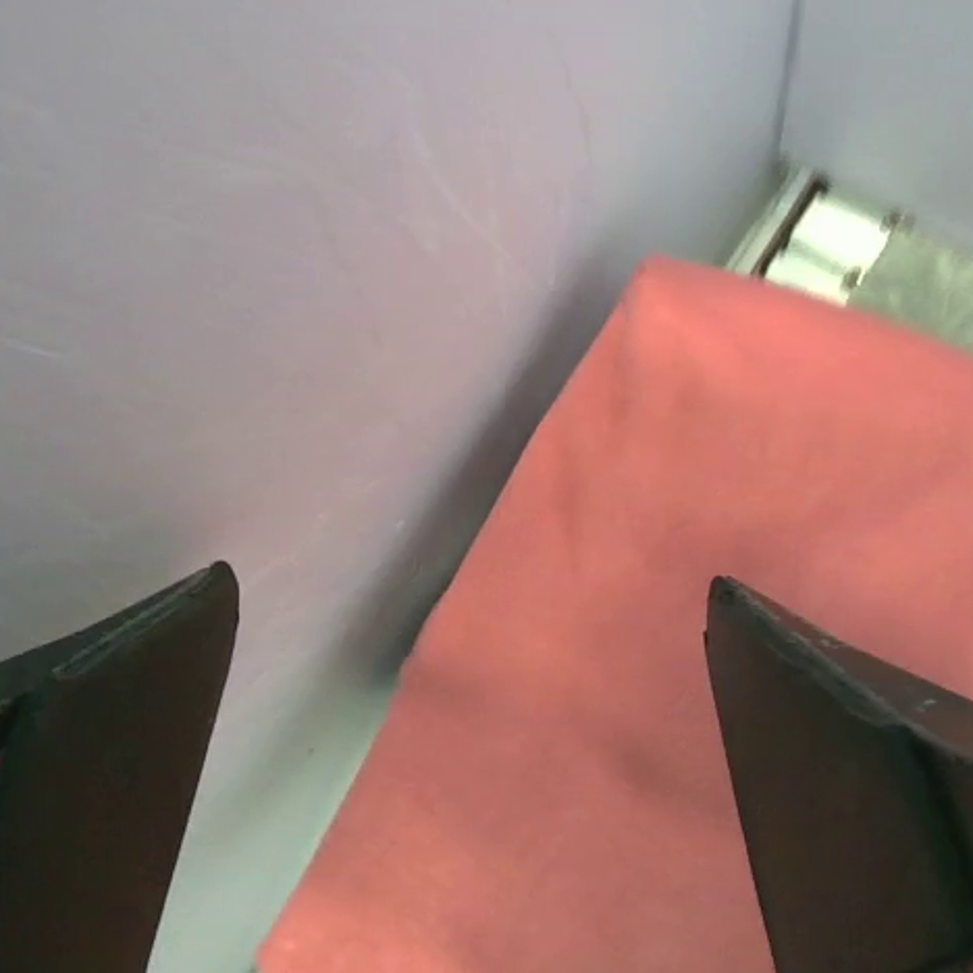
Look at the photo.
Measured from the fingertips, the red cloth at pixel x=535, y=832 is 98 mm away.
